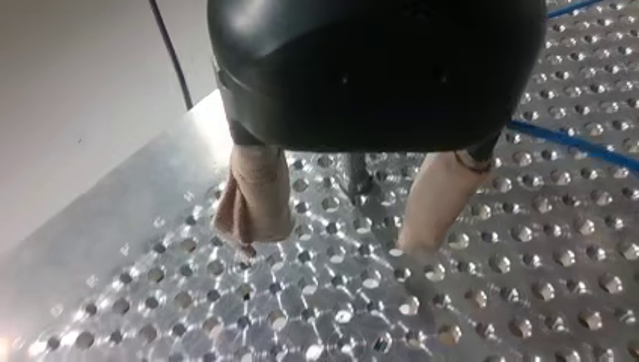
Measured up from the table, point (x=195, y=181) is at 0.000 m.
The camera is 0.191 m above the table.
